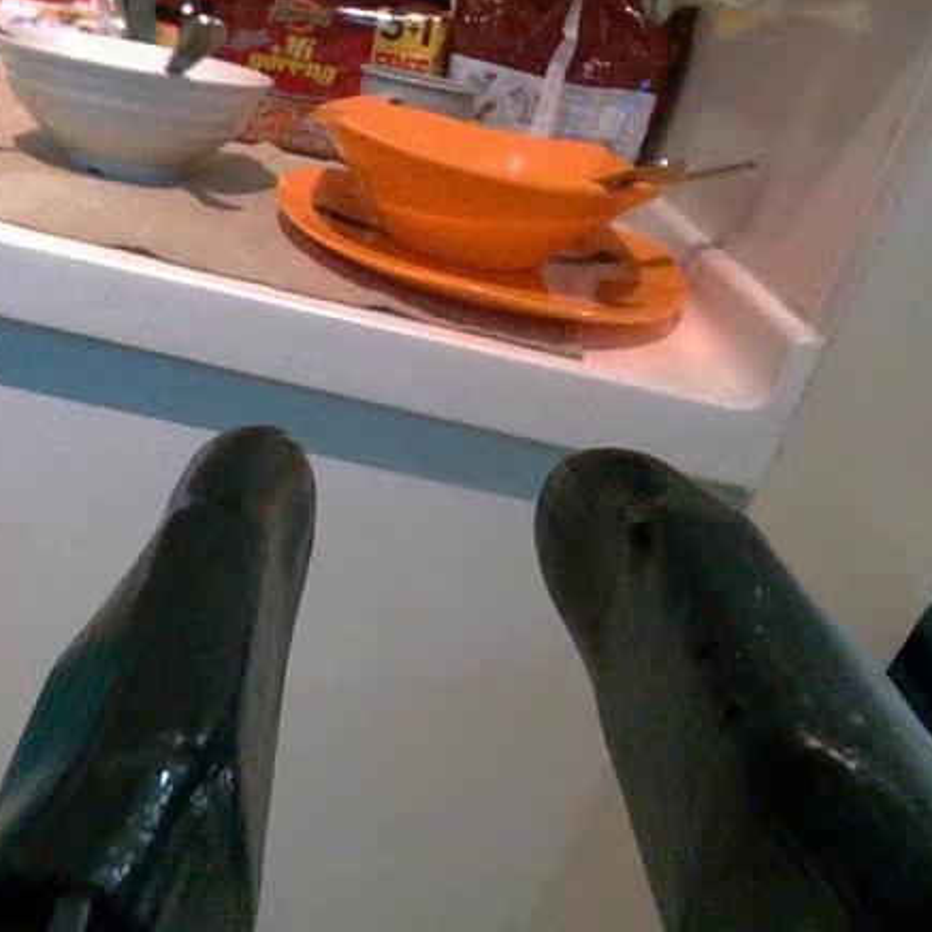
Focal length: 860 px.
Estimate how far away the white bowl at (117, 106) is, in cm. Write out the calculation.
Actual size ≈ 12.3 cm
Opposite edges: (8, 82), (233, 133)
Size in the image = √((233 − 8)² + (133 − 82)²) = 231 px
Depth = focal length × actual size ÷ size in the image = 860 × 12.3 ÷ 231 = 45.8 cm
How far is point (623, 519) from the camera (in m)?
0.08
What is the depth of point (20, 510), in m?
0.41
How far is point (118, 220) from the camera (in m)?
0.40
